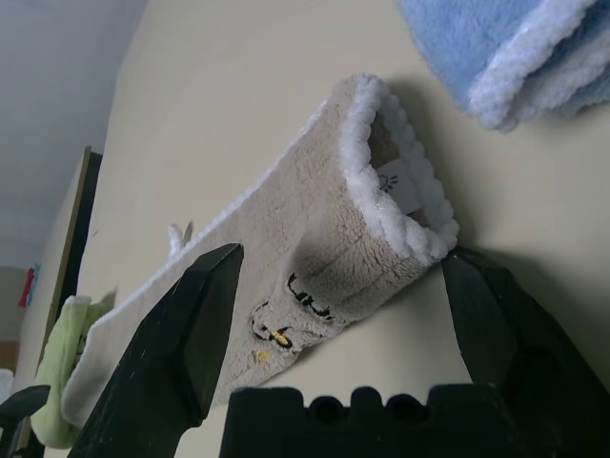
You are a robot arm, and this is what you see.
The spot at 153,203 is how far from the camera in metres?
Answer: Roughly 0.453 m from the viewpoint.
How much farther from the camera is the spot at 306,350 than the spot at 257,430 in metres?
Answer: Roughly 0.107 m.
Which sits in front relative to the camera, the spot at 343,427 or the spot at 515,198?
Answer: Going with the spot at 343,427.
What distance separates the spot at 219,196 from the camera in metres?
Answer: I'd estimate 0.291 m.
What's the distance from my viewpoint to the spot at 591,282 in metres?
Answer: That's 0.093 m.
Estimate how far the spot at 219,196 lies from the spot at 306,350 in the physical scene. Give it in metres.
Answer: About 0.160 m apart.
